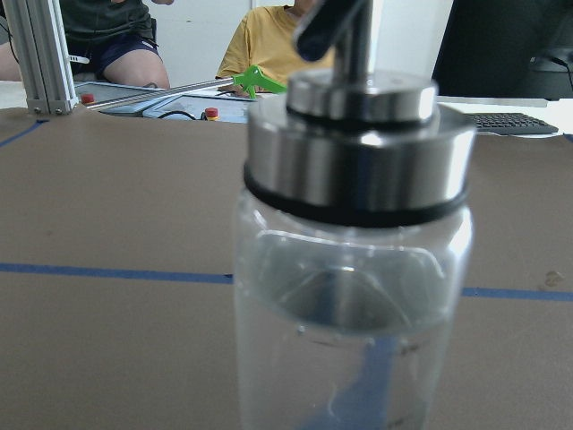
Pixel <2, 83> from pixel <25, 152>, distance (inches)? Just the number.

40.9

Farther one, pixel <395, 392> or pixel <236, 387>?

pixel <236, 387>

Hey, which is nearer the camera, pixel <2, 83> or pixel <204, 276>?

pixel <204, 276>

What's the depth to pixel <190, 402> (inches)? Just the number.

8.4

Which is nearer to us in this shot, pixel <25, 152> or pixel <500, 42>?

pixel <25, 152>

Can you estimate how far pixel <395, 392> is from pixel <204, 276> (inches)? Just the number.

8.1

